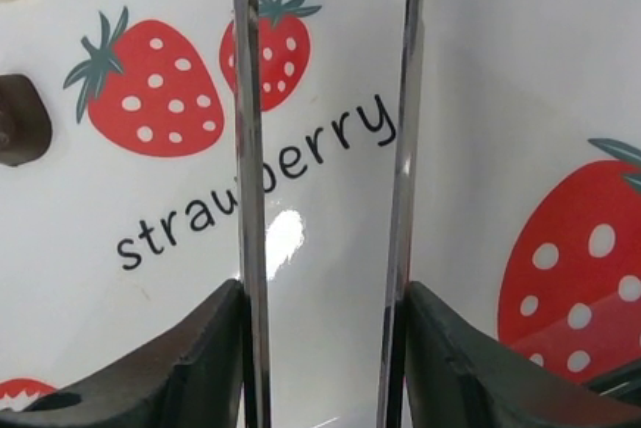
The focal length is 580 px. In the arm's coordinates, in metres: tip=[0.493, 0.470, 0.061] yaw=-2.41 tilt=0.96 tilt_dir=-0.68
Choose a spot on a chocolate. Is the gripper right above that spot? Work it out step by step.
Chocolate: pixel (5, 127)
Going straight down, the gripper lands at: (349, 286)
Gap right in the image: about -0.119 m
Gap up in the image: about 0.054 m
Image right, in the arm's axes = (cos(yaw), sin(yaw)) = (cos(-2.41), sin(-2.41)) = (-0.744, -0.668)
Image up, in the arm's axes = (-sin(yaw), cos(yaw)) = (0.668, -0.744)
Move = gap right * image right + gap up * image up = -0.119 * (-0.744, -0.668) + 0.054 * (0.668, -0.744) = (0.125, 0.039) m
Target = tip + move = (0.493, 0.470) + (0.125, 0.039) = (0.618, 0.509) m
Distance to move = sqrt(0.125^2 + 0.039^2) = 0.131 m
Lined up (within 0.02 m)? 0.131 >= 0.02, so no
